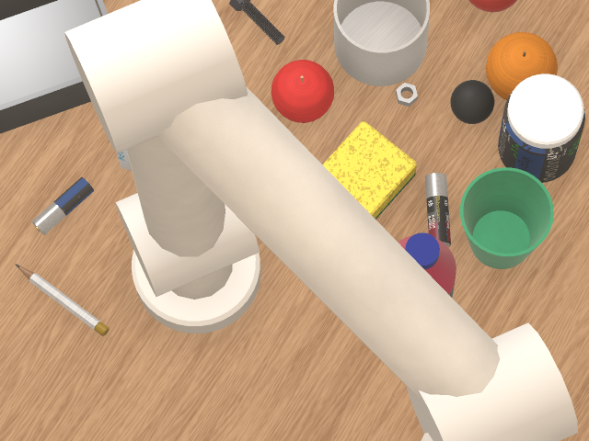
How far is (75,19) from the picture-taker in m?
2.255

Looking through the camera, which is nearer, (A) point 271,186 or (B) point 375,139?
(A) point 271,186

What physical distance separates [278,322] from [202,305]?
7.9cm

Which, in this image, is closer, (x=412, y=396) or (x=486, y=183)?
(x=412, y=396)

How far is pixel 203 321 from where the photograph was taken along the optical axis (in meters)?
2.125

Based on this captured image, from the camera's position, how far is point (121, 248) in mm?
2185

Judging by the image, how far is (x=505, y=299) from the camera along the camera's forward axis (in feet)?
7.087

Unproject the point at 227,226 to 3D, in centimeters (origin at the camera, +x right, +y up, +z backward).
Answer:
(-5.9, -0.5, -199.5)

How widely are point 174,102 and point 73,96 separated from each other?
2.119ft

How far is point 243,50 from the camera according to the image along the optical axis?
2244 millimetres

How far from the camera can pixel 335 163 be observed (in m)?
2.172

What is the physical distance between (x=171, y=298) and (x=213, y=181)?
0.532m

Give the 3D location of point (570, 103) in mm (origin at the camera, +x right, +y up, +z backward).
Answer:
(256, 109, -2101)

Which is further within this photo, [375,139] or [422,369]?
[375,139]

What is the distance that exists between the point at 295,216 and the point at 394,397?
21.74 inches

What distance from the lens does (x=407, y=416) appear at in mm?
2128

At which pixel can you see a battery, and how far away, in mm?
[63, 206], 2180 mm

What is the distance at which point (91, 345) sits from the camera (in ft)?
7.073
